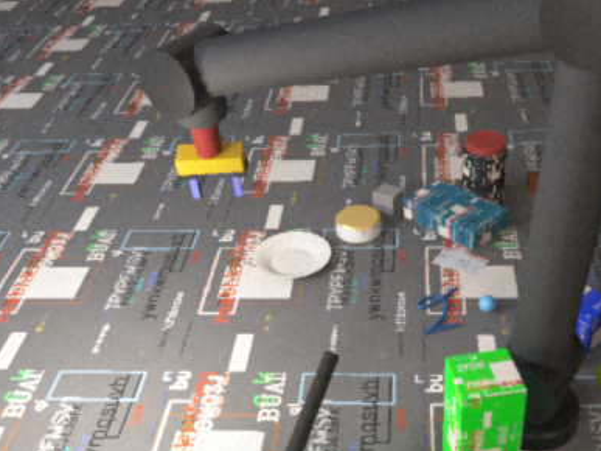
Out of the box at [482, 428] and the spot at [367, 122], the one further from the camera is the spot at [367, 122].
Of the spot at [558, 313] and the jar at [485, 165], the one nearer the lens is the spot at [558, 313].
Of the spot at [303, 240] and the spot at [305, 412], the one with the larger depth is the spot at [303, 240].
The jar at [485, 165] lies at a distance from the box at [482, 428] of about 0.68 metres.
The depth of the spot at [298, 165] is 1.74 metres.
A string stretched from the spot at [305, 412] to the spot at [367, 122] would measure 1.01 metres.
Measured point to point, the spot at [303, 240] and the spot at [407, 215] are 0.21 metres apart.
